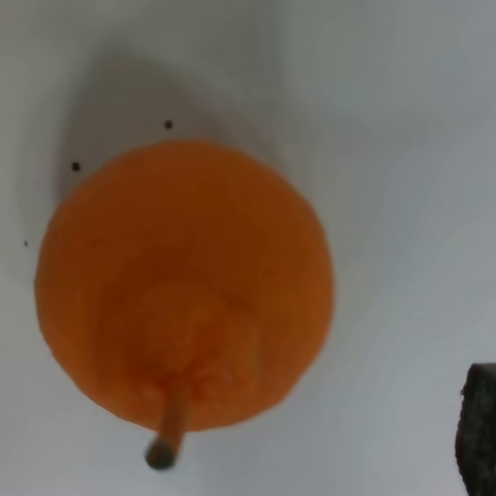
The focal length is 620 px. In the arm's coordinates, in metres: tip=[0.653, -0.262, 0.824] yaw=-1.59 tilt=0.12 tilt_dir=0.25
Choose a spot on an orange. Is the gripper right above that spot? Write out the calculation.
Orange: pixel (185, 284)
Where the gripper would land: (221, 369)
Offset right in the image ≈ -0.008 m
Offset up in the image ≈ 0.017 m
Image right, in the arm's axes = (cos(yaw), sin(yaw)) = (cos(-1.59), sin(-1.59)) = (-0.019, -1.000)
Image up, in the arm's axes = (-sin(yaw), cos(yaw)) = (1.000, -0.019)
Move = offset right · image right + offset up · image up = -0.008 · (-0.019, -1.000) + 0.017 · (1.000, -0.019) = (0.017, 0.008) m
Goal = tip + move = (0.653, -0.262) + (0.017, 0.008) = (0.670, -0.254) m
Distance to move = √(0.017² + 0.008²) = 0.019 m
Lined up (within 0.02 m)? 0.019 < 0.02, so yes
